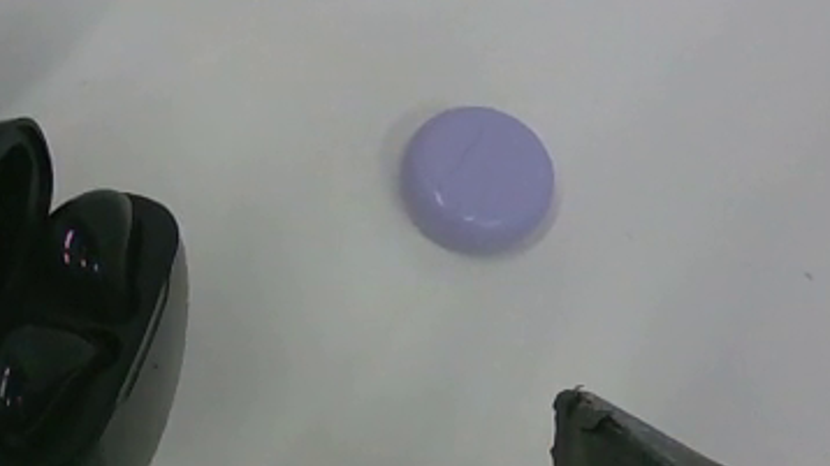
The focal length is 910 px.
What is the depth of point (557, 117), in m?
0.317
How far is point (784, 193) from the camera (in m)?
0.312
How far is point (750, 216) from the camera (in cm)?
30.7
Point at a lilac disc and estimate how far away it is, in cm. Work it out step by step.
Position in the image: (478, 170)
Endpoints: (402, 180), (552, 180)
Apparent size = 552 - 402 = 150 px
True size ~ 4.8 cm
Distance = focal length * true size / apparent size = 910 * 4.8 / 150 = 29.1 cm
